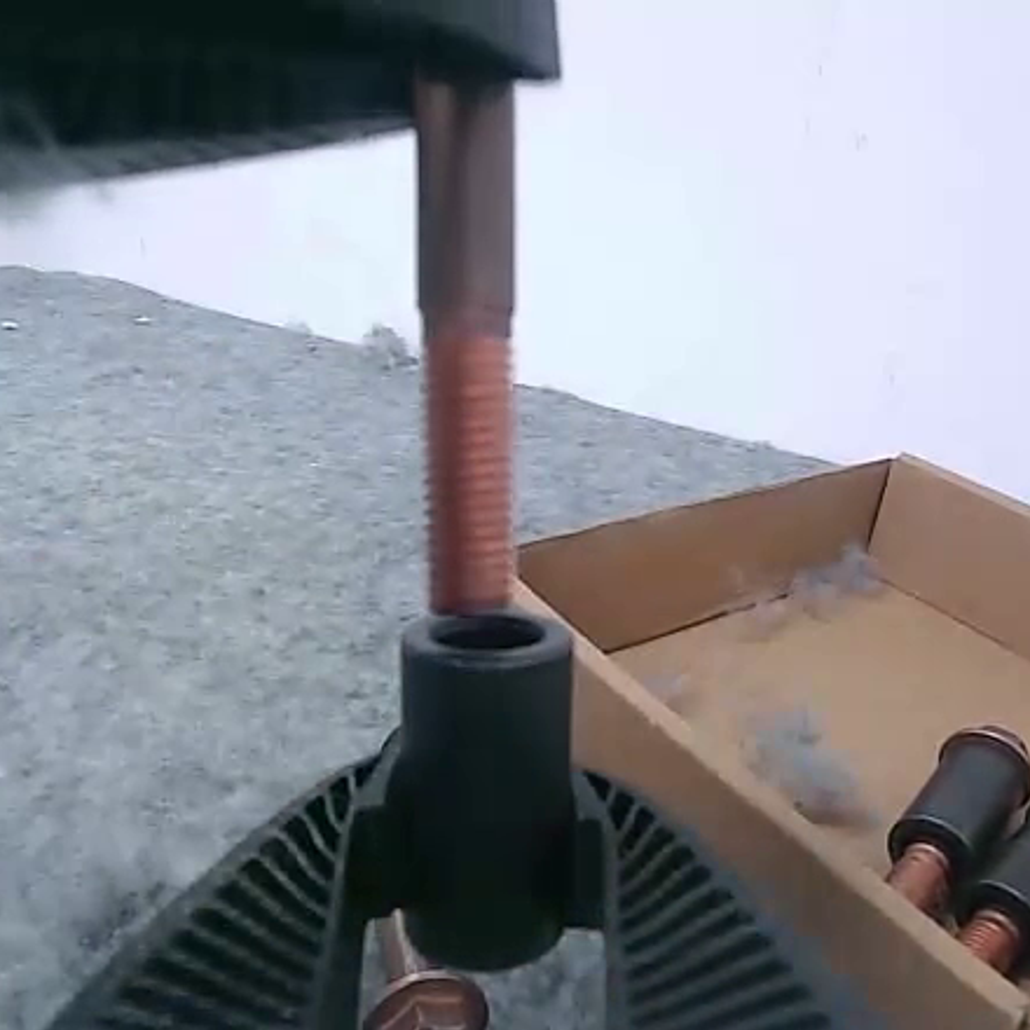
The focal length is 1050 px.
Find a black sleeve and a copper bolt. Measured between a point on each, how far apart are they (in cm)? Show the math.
Black sleeve: pixel (481, 785), depth ~ 10.9 cm
Copper bolt: pixel (467, 399), depth ~ 10.5 cm
Offset across the image ~ 3.9 cm
Depth offset = 10.9 - 10.5 = 0.4 cm
Distance = sqrt(offset across the image**2 + depth offset**2) = sqrt(3.9**2 + 0.4**2) = 3.9 cm
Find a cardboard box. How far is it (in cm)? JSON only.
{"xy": [813, 869], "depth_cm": 16.8}
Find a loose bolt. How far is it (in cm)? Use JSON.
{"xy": [420, 1014], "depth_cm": 17.1}
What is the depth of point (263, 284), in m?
0.574
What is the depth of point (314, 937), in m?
0.092
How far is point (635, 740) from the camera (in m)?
0.207
